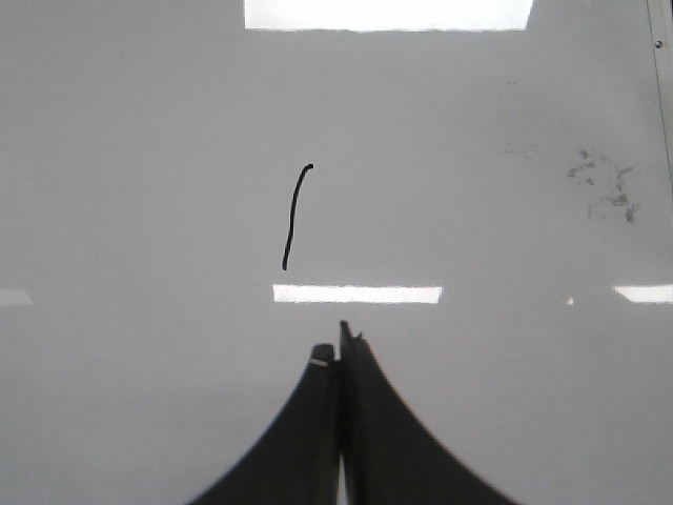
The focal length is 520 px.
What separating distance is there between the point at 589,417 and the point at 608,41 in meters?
0.293

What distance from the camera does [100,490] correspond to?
1.145ft

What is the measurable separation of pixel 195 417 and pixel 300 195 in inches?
6.87

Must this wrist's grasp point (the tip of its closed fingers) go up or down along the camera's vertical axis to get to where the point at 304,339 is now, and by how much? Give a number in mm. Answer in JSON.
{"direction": "down", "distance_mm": 39}

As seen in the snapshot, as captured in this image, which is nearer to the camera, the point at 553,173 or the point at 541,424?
the point at 541,424

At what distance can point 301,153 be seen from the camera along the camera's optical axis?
0.400 m

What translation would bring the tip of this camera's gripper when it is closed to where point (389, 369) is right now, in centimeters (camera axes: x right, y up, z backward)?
(3.7, -6.0, -25.2)

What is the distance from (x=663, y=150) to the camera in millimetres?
404

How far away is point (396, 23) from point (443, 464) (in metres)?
0.413

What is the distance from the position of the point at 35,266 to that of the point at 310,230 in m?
0.199

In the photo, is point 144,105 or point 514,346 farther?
point 144,105

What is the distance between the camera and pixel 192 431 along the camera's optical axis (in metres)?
0.357

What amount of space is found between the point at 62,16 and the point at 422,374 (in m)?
0.396

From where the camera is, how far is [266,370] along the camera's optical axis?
366 mm

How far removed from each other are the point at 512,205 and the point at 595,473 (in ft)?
0.639

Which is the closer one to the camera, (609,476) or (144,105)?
(609,476)

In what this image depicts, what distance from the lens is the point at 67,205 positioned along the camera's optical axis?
386 millimetres

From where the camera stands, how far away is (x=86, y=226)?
383 millimetres

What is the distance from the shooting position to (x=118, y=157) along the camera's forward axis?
1.297 ft

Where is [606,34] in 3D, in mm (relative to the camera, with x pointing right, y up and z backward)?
(221, 167, -424)

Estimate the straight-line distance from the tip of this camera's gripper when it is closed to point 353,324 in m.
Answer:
0.259

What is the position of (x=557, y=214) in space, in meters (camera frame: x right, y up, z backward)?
(0.169, 0.020, -0.393)

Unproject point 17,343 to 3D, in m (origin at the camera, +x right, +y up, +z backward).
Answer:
(-0.221, -0.072, -0.365)

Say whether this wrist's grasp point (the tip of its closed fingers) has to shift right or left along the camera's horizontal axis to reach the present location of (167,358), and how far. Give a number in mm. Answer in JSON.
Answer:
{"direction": "left", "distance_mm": 119}

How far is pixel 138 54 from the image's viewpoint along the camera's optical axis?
1.359 ft
